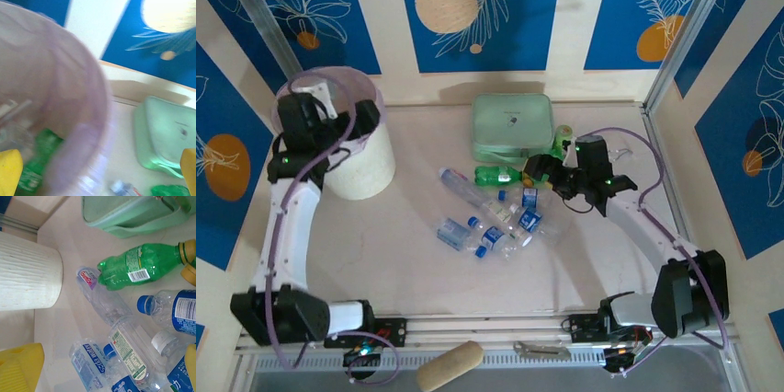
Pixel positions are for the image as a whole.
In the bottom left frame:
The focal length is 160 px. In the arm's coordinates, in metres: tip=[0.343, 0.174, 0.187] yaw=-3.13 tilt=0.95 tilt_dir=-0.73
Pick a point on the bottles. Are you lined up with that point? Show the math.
Bottles: pixel (139, 269)
Where the gripper would land if it went straight down: (193, 333)
Offset right in the picture ≈ -0.067 m
Offset up in the picture ≈ 0.084 m
Picture right, in the arm's axes = (cos(yaw), sin(yaw)) = (cos(-3.13), sin(-3.13)) = (-1.000, -0.012)
Picture up, in the arm's axes = (-sin(yaw), cos(yaw)) = (0.012, -1.000)
Move = offset right × picture right + offset up × picture up = -0.067 × (-1.000, -0.012) + 0.084 × (0.012, -1.000) = (0.068, -0.083) m
Target = tip + move = (0.343, 0.174) + (0.068, -0.083) = (0.411, 0.091) m
Distance to move = √(0.068² + (-0.083)²) = 0.107 m
Lined up (within 0.02 m)? 0.107 ≥ 0.02, so no
